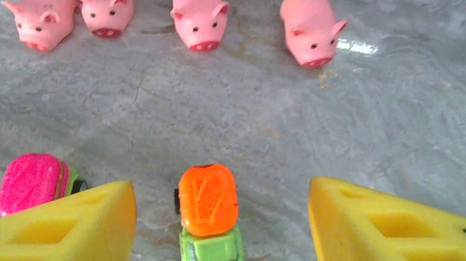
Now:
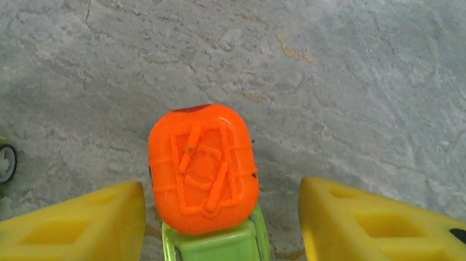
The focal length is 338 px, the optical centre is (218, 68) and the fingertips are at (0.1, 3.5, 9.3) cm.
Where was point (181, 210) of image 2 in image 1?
[196, 221]
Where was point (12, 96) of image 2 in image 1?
[85, 148]
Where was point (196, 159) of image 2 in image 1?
[205, 194]
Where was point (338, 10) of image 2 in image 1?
[294, 105]
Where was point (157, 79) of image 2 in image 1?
[178, 143]
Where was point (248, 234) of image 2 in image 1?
[230, 238]
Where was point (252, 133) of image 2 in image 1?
[237, 181]
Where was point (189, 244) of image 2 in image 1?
[198, 241]
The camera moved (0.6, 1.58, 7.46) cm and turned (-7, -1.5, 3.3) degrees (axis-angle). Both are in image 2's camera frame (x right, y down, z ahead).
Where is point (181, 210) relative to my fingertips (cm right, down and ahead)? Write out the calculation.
Same point in image 1: (196, 221)
Lens distortion: small
Corrected for the turn = (196, 221) rotated by (7, 1.5, -3.3) degrees = (213, 174)
Parallax in y = 174 − 210 = -36 px
Pixels from centre = 174 − 68 = 106 px
Depth = (focal length × move down − pixels from centre × move ahead) ÷ parallax = (338 × 1.58 − 106 × 7.46) ÷ (-36) = (534.04 − 790.76) ÷ (-36) = -256.72 ÷ (-36) = 7.1 cm
Right of the camera = (x − centre x) × depth ÷ focal length = (181 − 218) × 7.1 ÷ 338 = -0.8 cm
Down from the camera = (y − centre y) × depth ÷ focal length = (210 − 68) × 7.1 ÷ 338 = 3.0 cm
From the fingertips = (right, down, depth) − fingertips = (-0.8, 3.0, 7.1) − (0.1, 3.5, 9.3) = (-0.9, -0.5, -2.2) cm
Between the fingers? maybe
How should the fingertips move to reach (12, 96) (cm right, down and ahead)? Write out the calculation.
Same point in image 1: (85, 148)
Lens distortion: small
Corrected for the turn = (85, 148) rotated by (7, 1.5, -3.3) degrees = (101, 112)
Parallax in x = 101 − 12 = 89 px
Pixels from centre = 101 − 218 = -117 px
Depth = (focal length × move right − pixels from centre × move ahead) ÷ parallax = (338 × 0.6 − (-117) × 7.46) ÷ 89 = (202.8 − (-872.82)) ÷ 89 = 1075.62 ÷ 89 = 12.1 cm
Right of the camera = (x − centre x) × depth ÷ focal length = (12 − 218) × 12.1 ÷ 338 = -7.4 cm
Down from the camera = (y − centre y) × depth ÷ focal length = (96 − 68) × 12.1 ÷ 338 = 1.0 cm
From the fingertips = (right, down, depth) − fingertips = (-7.4, 1.0, 12.1) − (0.1, 3.5, 9.3) = (-7.5, -2.5, 2.8) cm
Between the fingers? no
